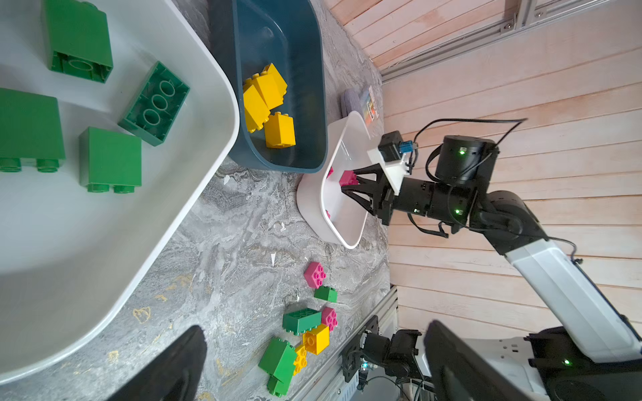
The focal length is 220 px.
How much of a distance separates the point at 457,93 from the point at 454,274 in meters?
0.54

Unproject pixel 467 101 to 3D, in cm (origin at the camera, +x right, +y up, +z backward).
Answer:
(47.3, 30.3, -68.9)

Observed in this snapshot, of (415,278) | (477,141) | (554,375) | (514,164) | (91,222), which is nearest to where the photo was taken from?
(91,222)

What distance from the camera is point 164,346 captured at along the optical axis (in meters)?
0.23

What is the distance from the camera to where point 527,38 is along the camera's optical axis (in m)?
0.60

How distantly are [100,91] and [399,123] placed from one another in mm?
816

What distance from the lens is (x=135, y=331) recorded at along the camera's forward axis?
0.21 metres

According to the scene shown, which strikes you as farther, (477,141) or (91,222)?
(477,141)

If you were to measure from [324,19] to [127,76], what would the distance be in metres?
0.44

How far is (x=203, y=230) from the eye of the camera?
26.2 cm

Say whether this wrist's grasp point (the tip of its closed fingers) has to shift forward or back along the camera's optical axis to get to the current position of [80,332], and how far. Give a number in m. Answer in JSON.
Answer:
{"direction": "forward", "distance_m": 0.042}

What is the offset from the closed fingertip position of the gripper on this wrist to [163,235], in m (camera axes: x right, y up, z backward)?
(-0.113, 0.030, -0.076)

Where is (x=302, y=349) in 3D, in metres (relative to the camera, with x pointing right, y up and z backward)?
(-0.020, -0.227, -0.381)

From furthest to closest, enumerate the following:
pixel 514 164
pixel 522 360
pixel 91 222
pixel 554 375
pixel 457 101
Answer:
pixel 457 101, pixel 514 164, pixel 522 360, pixel 554 375, pixel 91 222

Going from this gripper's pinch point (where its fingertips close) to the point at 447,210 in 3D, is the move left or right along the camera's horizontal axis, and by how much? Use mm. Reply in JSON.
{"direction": "right", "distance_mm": 210}

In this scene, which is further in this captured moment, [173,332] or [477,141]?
[477,141]

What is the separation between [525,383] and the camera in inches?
14.37

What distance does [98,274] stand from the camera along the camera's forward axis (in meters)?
0.17

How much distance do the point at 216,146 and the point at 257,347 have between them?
0.26 m

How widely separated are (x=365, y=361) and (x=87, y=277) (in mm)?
597

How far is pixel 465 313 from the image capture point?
28.41 inches

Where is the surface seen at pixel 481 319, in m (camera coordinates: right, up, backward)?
(0.523, -0.327, -0.697)

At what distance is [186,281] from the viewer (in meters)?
0.24

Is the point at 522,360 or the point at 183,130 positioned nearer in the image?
the point at 183,130

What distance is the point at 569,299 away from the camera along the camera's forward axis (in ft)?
1.02

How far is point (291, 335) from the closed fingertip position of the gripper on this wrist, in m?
0.32

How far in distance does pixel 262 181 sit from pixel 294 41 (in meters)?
0.23
